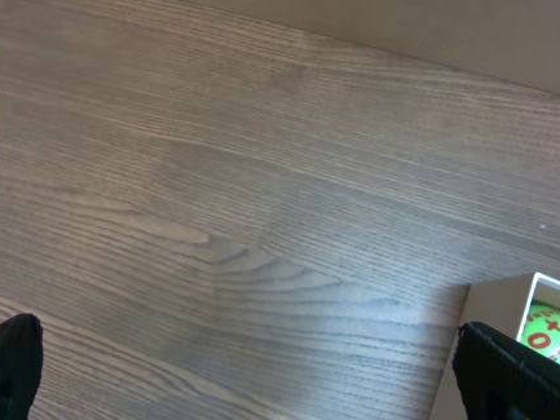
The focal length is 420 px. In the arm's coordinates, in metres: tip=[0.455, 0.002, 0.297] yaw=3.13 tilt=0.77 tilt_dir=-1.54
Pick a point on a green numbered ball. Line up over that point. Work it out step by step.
Green numbered ball: pixel (552, 334)
Where the gripper would land: (265, 329)
Offset right in the picture ≈ 0.214 m
Offset up in the picture ≈ -0.003 m
Picture right, in the arm's axes = (cos(yaw), sin(yaw)) = (cos(3.13), sin(3.13)) = (-1.000, 0.012)
Picture up, in the arm's axes = (-sin(yaw), cos(yaw)) = (-0.012, -1.000)
Move = offset right · picture right + offset up · picture up = 0.214 · (-1.000, 0.012) + (-0.003) · (-0.012, -1.000) = (-0.214, 0.006) m
Goal = tip + move = (0.455, 0.002) + (-0.214, 0.006) = (0.241, 0.008) m
Length of the move = √((-0.214)² + 0.006²) = 0.214 m
Lined up to begin with (within 0.02 m)? 0.214 ≥ 0.02, so no
